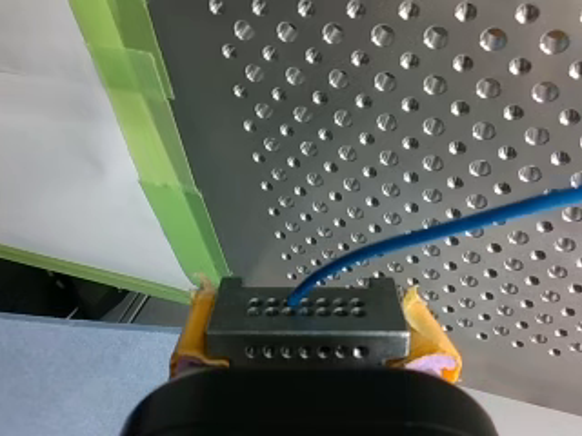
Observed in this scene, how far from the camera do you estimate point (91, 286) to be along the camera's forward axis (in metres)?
0.918

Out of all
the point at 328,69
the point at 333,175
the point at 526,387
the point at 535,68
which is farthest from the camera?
the point at 526,387

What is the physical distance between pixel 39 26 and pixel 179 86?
0.081 meters

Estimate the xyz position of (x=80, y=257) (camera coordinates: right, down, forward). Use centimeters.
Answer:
(-17.7, 3.3, 46.5)

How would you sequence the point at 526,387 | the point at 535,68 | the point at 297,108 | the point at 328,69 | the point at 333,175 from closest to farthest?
the point at 535,68
the point at 328,69
the point at 297,108
the point at 333,175
the point at 526,387

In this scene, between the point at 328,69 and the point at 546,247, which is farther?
the point at 546,247

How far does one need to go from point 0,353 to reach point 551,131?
1.653ft

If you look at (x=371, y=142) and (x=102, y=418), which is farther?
(x=102, y=418)

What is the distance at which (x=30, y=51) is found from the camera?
11.85 inches

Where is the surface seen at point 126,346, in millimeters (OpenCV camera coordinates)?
(-140, 109, 466)

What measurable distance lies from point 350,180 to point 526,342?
14.5 centimetres

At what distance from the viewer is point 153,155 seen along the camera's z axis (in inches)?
12.58

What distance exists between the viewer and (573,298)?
27.5 centimetres

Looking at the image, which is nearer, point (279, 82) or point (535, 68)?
point (535, 68)

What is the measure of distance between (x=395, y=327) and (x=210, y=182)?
223 millimetres

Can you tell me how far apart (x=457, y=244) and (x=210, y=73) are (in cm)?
14.8

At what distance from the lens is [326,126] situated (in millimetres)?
254

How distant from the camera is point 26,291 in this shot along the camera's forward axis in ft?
2.759

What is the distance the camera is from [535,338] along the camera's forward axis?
0.312 m

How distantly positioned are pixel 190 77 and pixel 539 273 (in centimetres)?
19.6

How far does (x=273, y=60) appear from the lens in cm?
23.9

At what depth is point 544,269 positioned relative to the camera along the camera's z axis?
0.268 metres

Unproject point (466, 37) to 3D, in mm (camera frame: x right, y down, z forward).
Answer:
(63, -65, 199)
